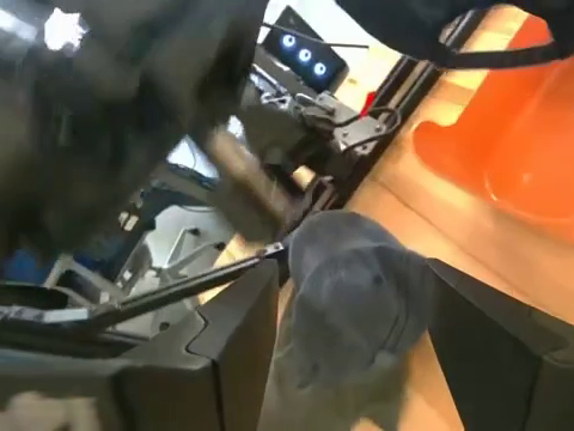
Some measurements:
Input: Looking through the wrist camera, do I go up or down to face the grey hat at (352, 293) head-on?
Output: Down.
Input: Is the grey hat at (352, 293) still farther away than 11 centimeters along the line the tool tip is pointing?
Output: Yes.
